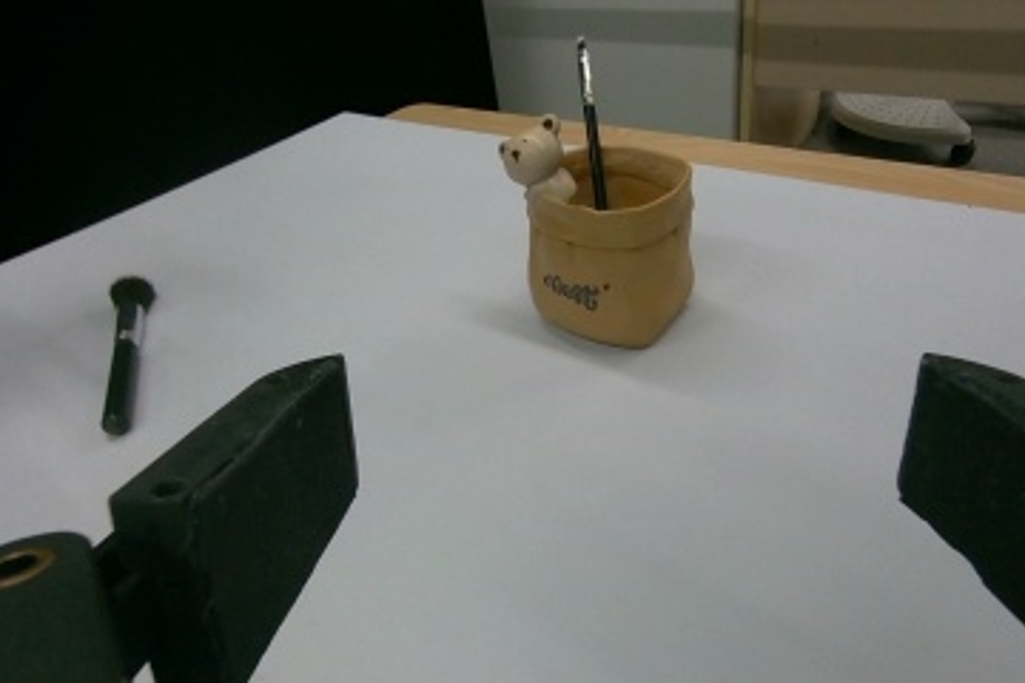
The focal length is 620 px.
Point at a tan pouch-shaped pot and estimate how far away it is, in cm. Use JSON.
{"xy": [610, 266], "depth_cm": 27.6}
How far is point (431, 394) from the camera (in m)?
0.300
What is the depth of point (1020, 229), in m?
0.348
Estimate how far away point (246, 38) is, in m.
1.175
